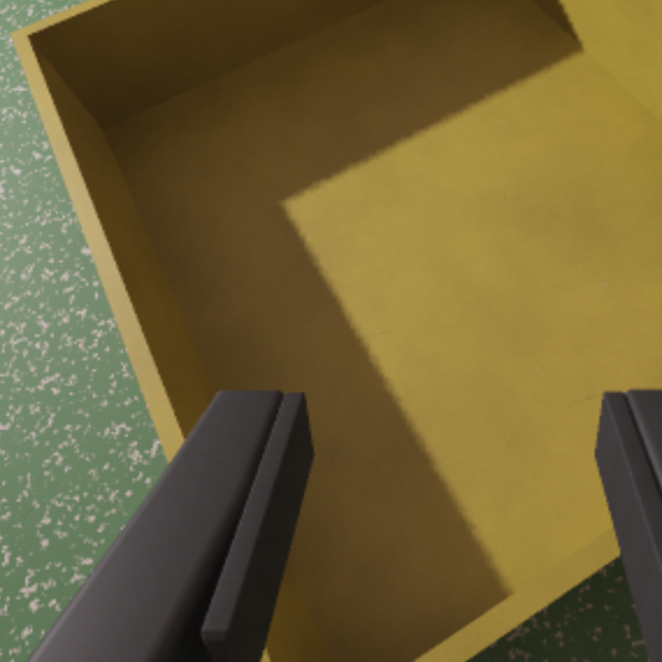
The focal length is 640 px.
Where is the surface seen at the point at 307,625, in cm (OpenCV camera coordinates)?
(-0.6, 9.0, 20.6)

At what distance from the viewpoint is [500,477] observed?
0.719 ft

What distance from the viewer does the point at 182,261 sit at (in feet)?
0.957

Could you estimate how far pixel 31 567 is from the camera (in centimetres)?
25.3

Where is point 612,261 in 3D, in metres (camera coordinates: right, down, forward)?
(0.113, -0.028, 0.242)

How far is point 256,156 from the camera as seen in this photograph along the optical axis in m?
0.308

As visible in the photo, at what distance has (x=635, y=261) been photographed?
239 mm

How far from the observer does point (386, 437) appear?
236mm

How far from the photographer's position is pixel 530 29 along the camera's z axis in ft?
1.000

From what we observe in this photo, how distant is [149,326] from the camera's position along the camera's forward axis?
22.2cm

